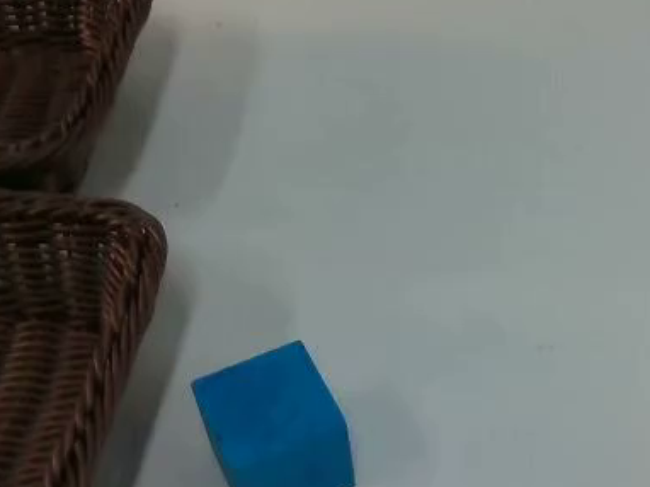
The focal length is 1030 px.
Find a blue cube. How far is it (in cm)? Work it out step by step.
Location: (276, 424)
Opposite edges: (218, 457), (338, 408)
Apparent span = √((338 - 218)² + (457 - 408)²) = 130 px
Physical span ≈ 5.0 cm
Depth = focal length · physical span / apparent span = 1030 · 5.0 / 130 = 39.6 cm
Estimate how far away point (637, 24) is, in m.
0.664
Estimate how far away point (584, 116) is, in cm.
60.6
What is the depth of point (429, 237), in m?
0.545
